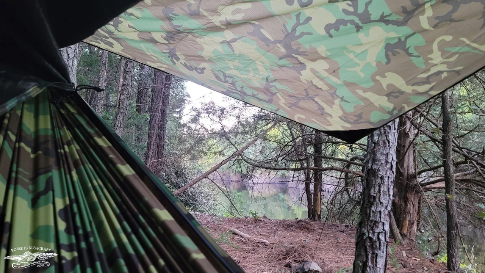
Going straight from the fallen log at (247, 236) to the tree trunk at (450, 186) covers 257 centimeters.
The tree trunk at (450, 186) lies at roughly 370 centimeters from the camera.
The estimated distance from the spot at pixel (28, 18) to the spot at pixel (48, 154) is 67 centimeters.
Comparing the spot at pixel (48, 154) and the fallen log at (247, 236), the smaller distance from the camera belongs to the spot at pixel (48, 154).
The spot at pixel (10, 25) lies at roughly 167 centimeters from the camera.
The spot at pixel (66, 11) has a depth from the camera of 176 centimeters.
